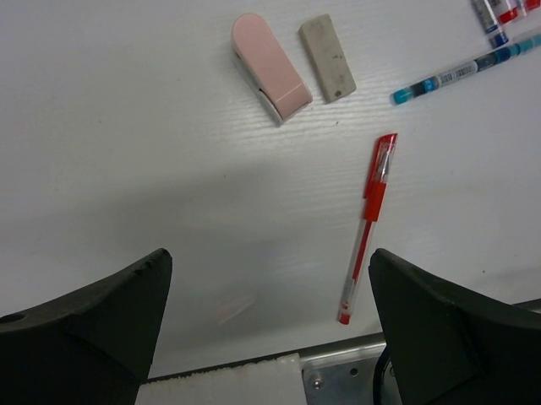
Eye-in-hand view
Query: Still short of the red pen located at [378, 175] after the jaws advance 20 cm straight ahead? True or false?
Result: false
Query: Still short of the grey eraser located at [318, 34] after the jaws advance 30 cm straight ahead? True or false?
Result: false
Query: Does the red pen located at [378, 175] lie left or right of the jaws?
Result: right
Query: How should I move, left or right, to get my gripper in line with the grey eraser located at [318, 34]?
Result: right
